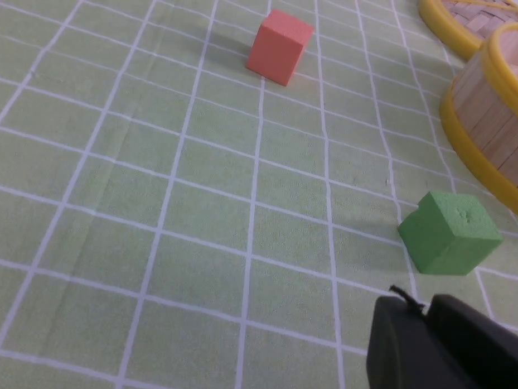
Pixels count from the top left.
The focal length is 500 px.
Operator: From this photo, how wide is the green cube?
1: 7.6 centimeters 2: 5.2 centimeters
Robot: 2
